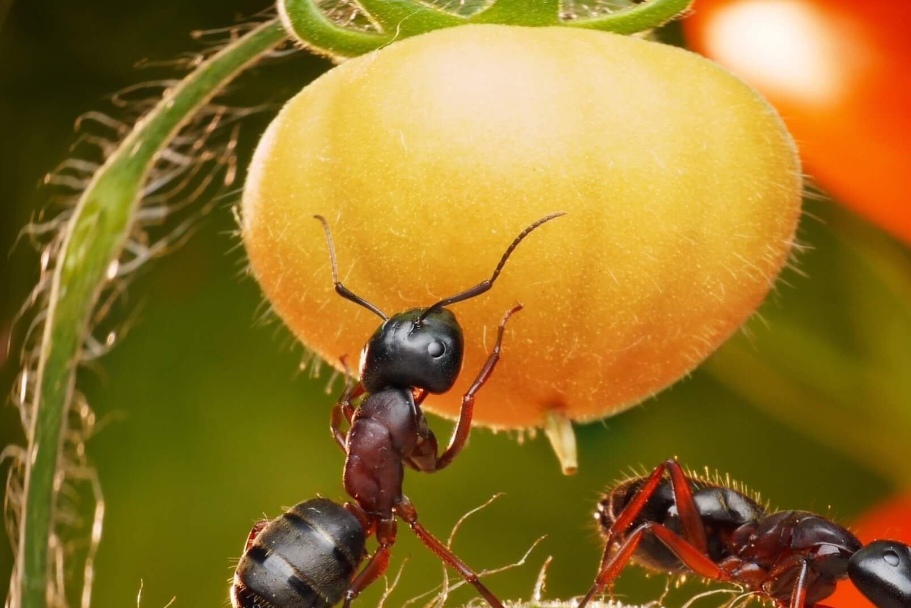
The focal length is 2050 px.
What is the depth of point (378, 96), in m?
0.048
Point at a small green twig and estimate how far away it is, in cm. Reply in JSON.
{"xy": [66, 353], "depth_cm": 5.2}
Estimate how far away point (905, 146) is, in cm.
6.5
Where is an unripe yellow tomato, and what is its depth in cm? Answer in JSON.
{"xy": [508, 169], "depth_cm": 4.7}
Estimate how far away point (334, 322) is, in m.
0.051
